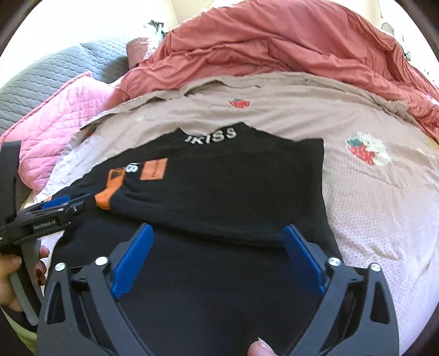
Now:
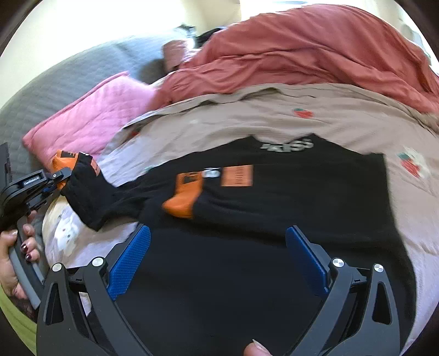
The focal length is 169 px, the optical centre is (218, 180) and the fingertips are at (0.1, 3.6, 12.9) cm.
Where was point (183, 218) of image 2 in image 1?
[106, 210]
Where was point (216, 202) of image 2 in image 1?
[130, 195]
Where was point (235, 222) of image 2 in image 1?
[138, 214]
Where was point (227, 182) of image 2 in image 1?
[144, 175]
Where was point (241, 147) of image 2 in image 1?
[165, 141]
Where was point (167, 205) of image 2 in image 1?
[95, 199]
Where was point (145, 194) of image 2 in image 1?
[84, 189]
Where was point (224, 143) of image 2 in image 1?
[155, 138]
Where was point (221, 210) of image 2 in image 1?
[132, 202]
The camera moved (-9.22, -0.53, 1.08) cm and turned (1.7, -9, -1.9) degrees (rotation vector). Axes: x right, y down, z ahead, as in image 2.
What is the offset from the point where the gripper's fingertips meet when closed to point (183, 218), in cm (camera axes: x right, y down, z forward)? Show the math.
Same point in image 1: (106, 210)
Lens distortion: too large to triangulate
Depth ≈ 23.5 cm
Right of the camera ≈ -5.0 cm
Down from the camera ≈ 5.5 cm
Offset = (right, down, depth) − fingertips = (-5.0, 5.5, 23.5) − (0.1, 3.6, 12.9) = (-5.1, 1.9, 10.6) cm
Between the fingers? no
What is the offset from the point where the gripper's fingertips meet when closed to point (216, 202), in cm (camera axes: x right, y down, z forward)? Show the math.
Same point in image 1: (130, 195)
Lens distortion: too large to triangulate
Depth ≈ 23.2 cm
Right of the camera = (x − centre x) × depth ÷ focal length = (216 − 218) × 23.2 ÷ 169 = -0.3 cm
Down from the camera = (y − centre y) × depth ÷ focal length = (202 − 180) × 23.2 ÷ 169 = 3.0 cm
Offset = (right, down, depth) − fingertips = (-0.3, 3.0, 23.2) − (0.1, 3.6, 12.9) = (-0.4, -0.6, 10.3) cm
Between the fingers? no
